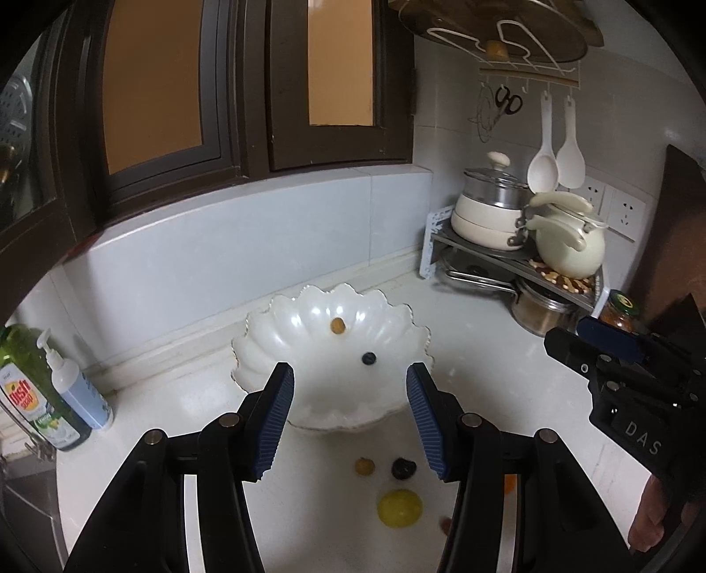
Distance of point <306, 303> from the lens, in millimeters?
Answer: about 474 mm
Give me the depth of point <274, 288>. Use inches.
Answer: about 18.8 in
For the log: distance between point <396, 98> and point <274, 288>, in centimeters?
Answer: about 49.5 cm
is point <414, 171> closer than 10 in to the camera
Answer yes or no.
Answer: no
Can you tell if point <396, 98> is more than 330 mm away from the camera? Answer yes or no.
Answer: yes
